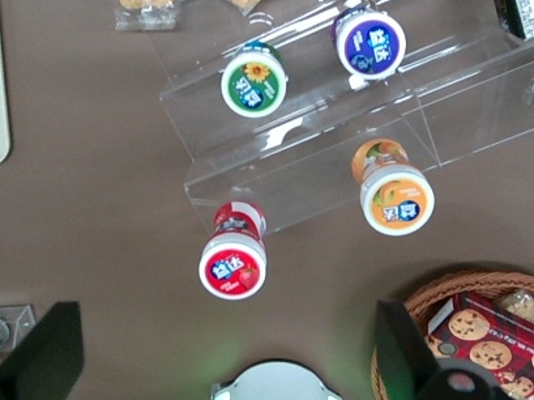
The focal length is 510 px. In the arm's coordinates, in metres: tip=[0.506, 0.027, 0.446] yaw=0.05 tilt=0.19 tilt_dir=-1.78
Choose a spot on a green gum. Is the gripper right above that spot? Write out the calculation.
Green gum: pixel (253, 84)
Spot straight below the gripper: (271, 91)
Gap right in the picture ≈ -0.014 m
Gap up in the picture ≈ 0.008 m
Picture right, in the arm's axes = (cos(yaw), sin(yaw)) = (cos(0.05), sin(0.05)) = (0.999, 0.050)
Picture up, in the arm's axes = (-sin(yaw), cos(yaw)) = (-0.050, 0.999)
Move = gap right × picture right + gap up × picture up = -0.014 × (0.999, 0.050) + 0.008 × (-0.050, 0.999) = (-0.014, 0.007) m
New position = tip + move = (0.506, 0.027) + (-0.014, 0.007) = (0.492, 0.034) m
Distance to move = √((-0.014)² + 0.007²) = 0.016 m
Lined up (within 0.02 m)? 0.016 < 0.02, so yes
